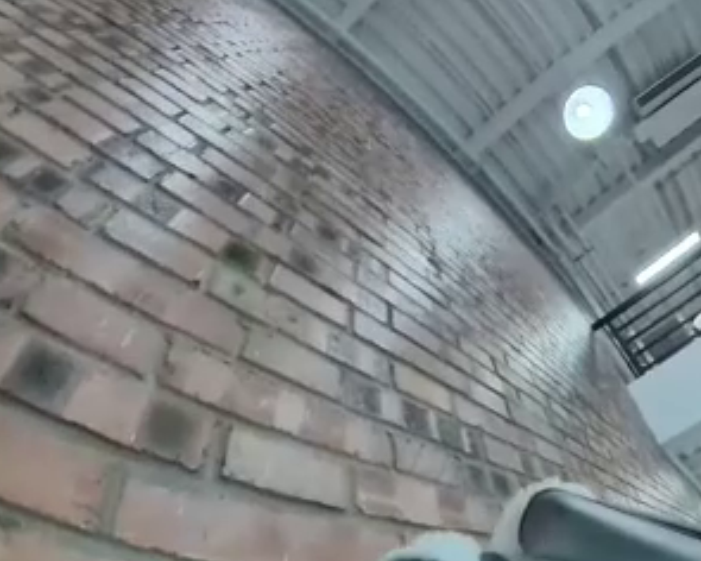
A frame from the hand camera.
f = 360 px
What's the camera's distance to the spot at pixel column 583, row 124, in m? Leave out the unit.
2.920
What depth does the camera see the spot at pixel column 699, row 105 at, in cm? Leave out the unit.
313.9
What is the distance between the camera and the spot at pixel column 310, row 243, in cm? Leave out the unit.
56.8
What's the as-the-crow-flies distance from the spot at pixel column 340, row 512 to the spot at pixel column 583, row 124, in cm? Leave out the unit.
382.3
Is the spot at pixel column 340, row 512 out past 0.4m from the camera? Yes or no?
No
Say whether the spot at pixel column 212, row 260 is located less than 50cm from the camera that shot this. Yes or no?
Yes
